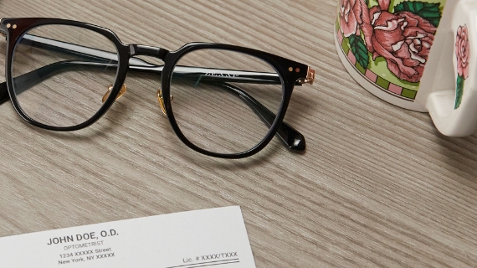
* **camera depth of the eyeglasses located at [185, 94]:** 51 cm.
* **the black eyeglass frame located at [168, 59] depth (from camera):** 51 cm.
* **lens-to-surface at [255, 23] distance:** 54 cm.
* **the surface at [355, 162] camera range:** 50 cm.
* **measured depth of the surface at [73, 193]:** 49 cm.
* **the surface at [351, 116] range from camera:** 51 cm.
